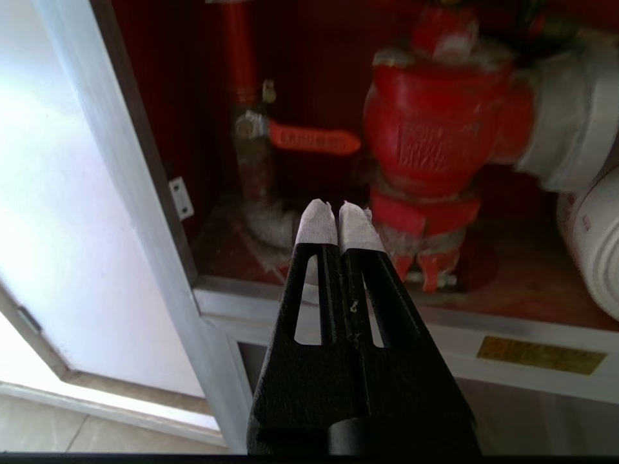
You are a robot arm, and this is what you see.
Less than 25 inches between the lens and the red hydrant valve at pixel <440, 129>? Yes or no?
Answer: yes
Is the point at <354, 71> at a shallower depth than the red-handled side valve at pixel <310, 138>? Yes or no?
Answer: no
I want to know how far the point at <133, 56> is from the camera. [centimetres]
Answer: It's 27 centimetres away.
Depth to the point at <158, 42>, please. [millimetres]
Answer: 315 millimetres, roughly.
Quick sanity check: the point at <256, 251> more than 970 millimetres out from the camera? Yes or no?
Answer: no
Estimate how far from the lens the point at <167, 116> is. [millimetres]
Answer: It's about 336 millimetres away.
